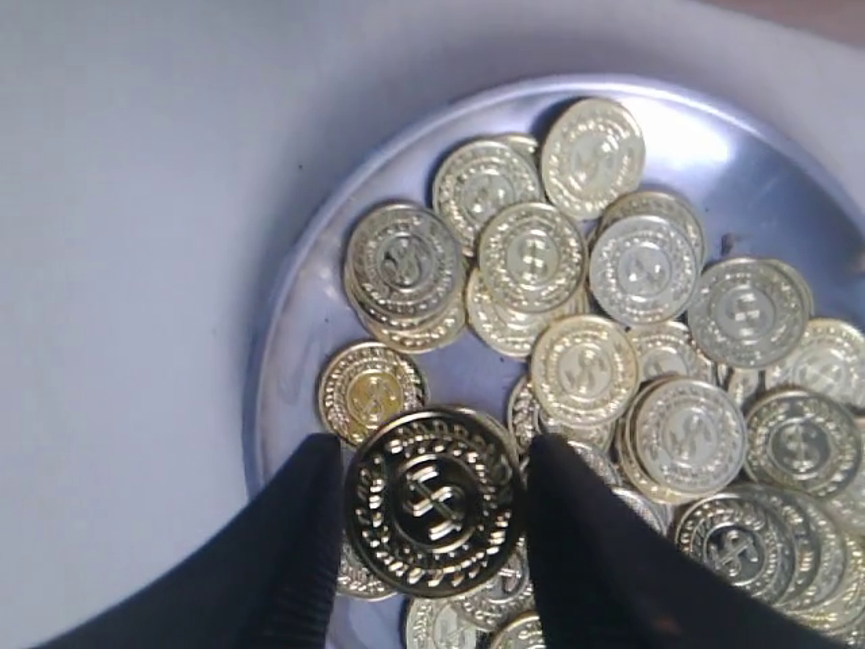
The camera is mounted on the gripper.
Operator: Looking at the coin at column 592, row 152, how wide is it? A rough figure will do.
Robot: Approximately 3 centimeters.
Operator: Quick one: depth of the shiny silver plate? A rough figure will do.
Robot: About 21 centimeters from the camera.
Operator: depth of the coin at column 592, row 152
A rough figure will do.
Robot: The depth is 20 centimeters.
